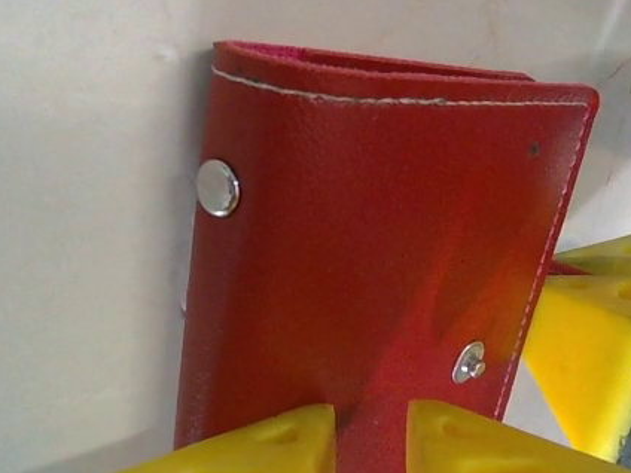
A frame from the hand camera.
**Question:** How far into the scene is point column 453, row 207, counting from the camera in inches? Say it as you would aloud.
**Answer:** Three inches.

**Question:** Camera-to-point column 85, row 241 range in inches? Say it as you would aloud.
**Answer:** Three inches.

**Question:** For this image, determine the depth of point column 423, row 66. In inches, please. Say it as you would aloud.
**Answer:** Four inches.

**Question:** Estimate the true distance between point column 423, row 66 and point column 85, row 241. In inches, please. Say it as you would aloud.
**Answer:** Two inches.

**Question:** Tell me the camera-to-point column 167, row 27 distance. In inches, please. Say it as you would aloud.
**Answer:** Three inches.

